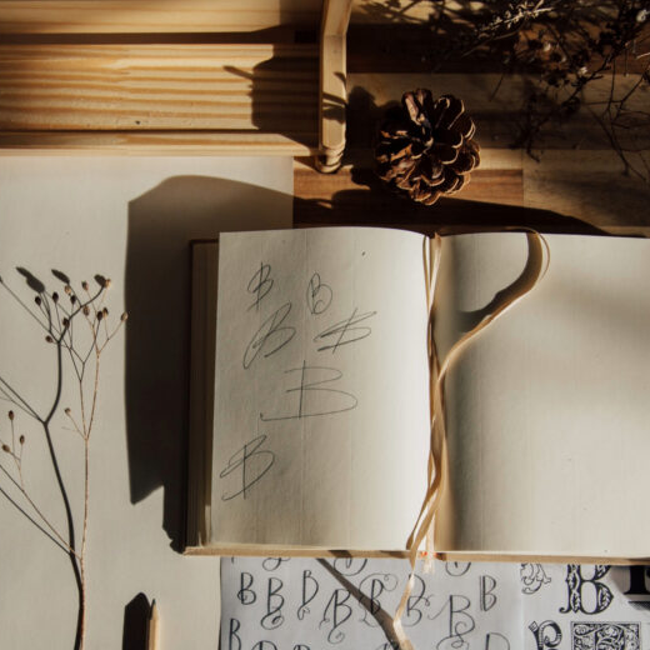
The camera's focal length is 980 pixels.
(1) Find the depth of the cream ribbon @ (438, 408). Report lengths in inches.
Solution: approximately 23.7 in
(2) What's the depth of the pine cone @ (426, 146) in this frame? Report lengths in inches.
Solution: approximately 24.6 in
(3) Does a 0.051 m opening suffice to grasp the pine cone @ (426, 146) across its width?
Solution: no
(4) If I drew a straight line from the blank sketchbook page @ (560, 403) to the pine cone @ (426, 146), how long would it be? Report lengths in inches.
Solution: approximately 7.2 in
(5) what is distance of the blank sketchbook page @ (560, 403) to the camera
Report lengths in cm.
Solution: approximately 60.1 cm
